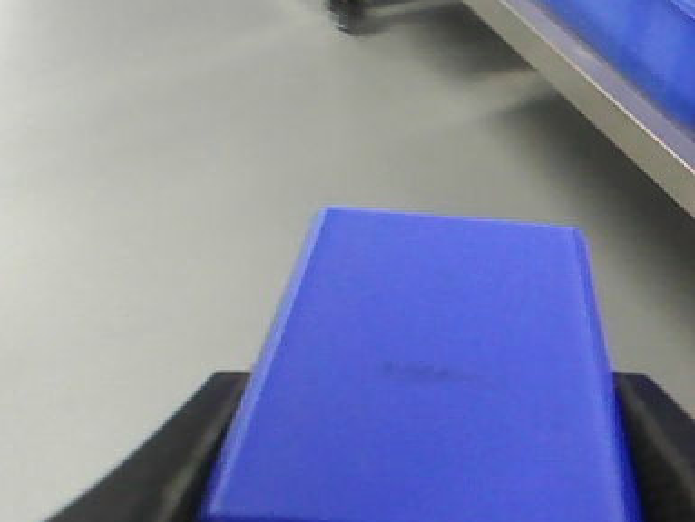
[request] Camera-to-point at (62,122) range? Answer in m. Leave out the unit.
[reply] 1.73
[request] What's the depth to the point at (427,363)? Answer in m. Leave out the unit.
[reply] 0.12
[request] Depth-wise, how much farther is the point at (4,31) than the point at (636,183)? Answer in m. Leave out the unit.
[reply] 0.34
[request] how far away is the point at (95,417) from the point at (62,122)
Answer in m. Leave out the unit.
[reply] 0.68
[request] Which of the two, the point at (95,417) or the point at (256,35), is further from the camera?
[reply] point at (256,35)
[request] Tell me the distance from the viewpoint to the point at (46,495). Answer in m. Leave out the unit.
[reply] 1.21
